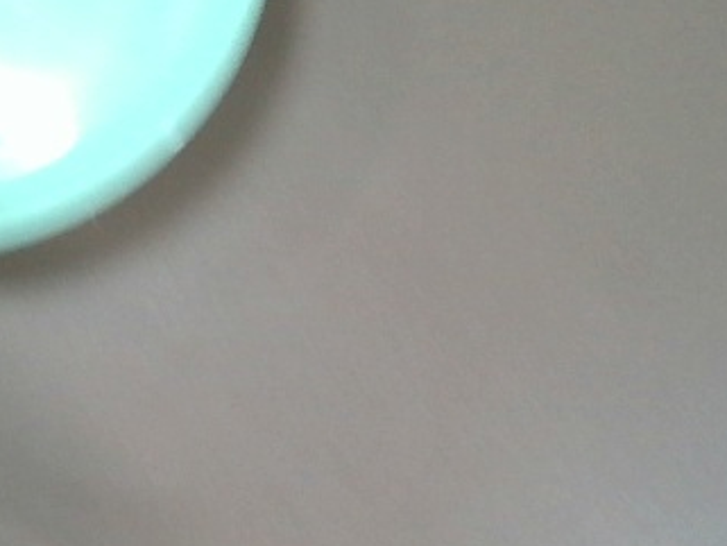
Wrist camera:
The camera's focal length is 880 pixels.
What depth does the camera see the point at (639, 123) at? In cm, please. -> 28.8
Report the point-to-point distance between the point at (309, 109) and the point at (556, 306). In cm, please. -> 9.7
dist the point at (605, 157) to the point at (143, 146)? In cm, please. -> 14.1
